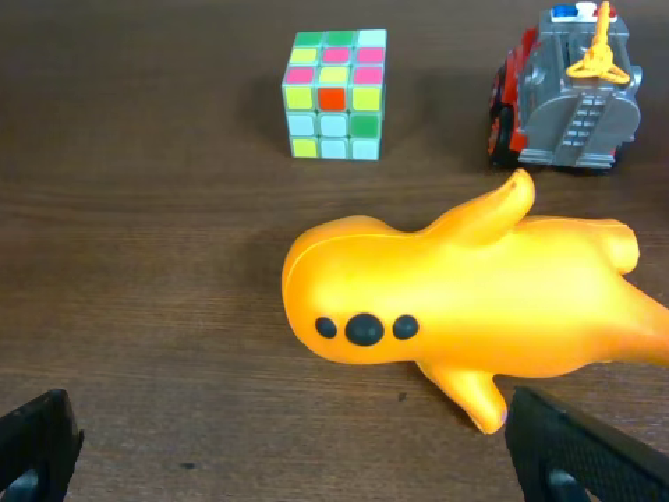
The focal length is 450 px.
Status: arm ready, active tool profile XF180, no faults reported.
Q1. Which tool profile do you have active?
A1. Tool profile XF180.

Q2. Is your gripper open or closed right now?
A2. It is open.

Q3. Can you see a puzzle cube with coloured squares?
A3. Yes, I can see a puzzle cube with coloured squares.

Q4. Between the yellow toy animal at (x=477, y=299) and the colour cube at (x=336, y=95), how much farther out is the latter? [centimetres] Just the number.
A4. 8.6

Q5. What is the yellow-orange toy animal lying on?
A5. A dark brown wooden surface.

